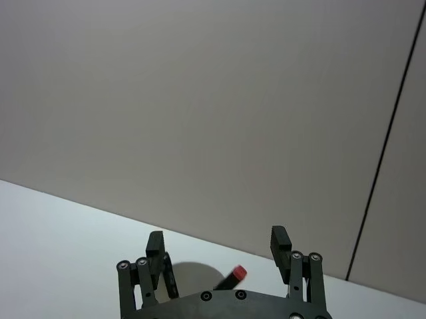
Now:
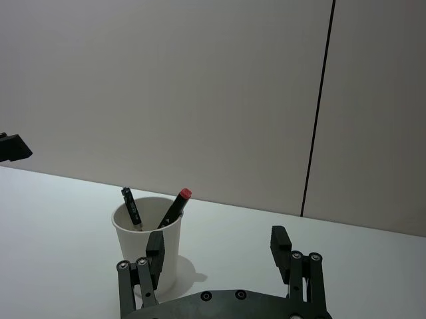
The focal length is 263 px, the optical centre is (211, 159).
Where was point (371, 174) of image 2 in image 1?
out of view
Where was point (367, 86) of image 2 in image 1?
out of view
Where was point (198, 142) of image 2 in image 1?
[235, 186]
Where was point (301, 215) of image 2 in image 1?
[347, 279]
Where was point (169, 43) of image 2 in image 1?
[215, 78]
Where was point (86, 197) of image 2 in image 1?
[106, 233]
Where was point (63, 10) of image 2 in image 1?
[105, 34]
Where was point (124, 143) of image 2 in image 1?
[152, 177]
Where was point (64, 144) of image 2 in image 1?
[88, 170]
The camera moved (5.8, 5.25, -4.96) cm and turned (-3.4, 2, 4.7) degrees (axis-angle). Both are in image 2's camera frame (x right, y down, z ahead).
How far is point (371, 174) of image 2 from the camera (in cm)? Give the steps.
Match in image 1: out of view, so can't triangulate
Estimated depth: about 46.1 cm
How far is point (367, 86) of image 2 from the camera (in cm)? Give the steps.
Match in image 1: out of view, so can't triangulate
Estimated depth: about 41.5 cm
